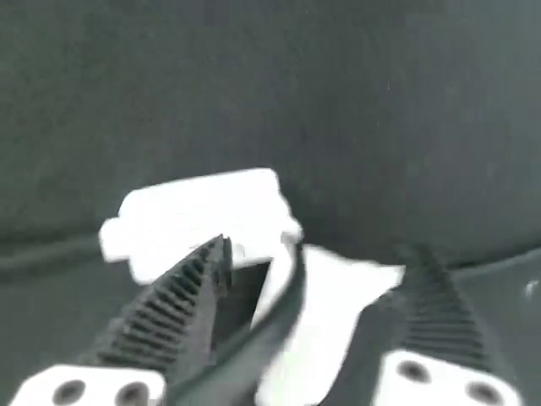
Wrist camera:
Please compute the straight-line distance between the surface at [108, 369] and the surface at [384, 253]. Round it.
=> 0.12 m
Could you estimate how far the surface at [78, 49] is from the camera? Round it.
=> 0.13 m
Compute the depth of the surface at [384, 253] in camera coordinates. Round it.
=> 0.16 m
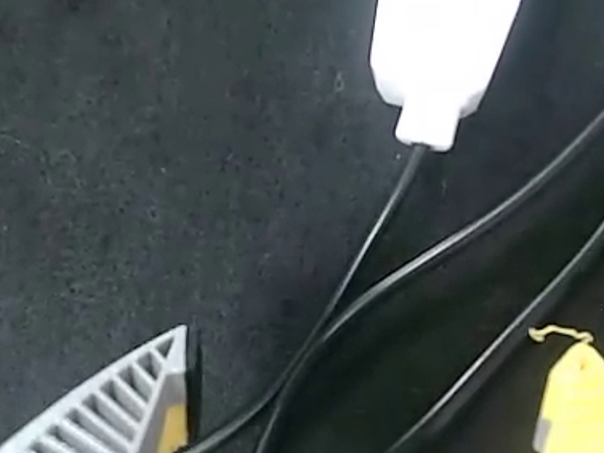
Please compute the straight-line distance between the surface at [175, 144] and the surface at [316, 228]. Round it.
=> 0.03 m
Could you estimate how far the surface at [261, 208] is from the camera? Round it.
=> 0.14 m
Compute the depth of the surface at [369, 12] in camera coordinates. Round it.
=> 0.14 m
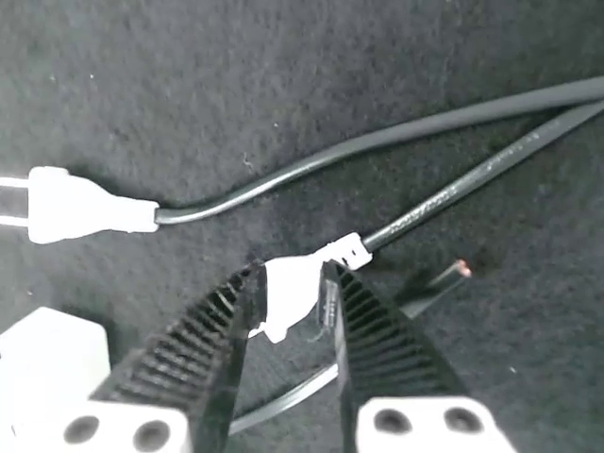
Please compute the straight-line distance between the surface at [243, 194] and the surface at [141, 324]. Round it.
=> 0.07 m
Could you estimate how far the surface at [323, 268] is from the camera? Round it.
=> 0.12 m
Compute the depth of the surface at [228, 187] in camera coordinates. Round it.
=> 0.12 m
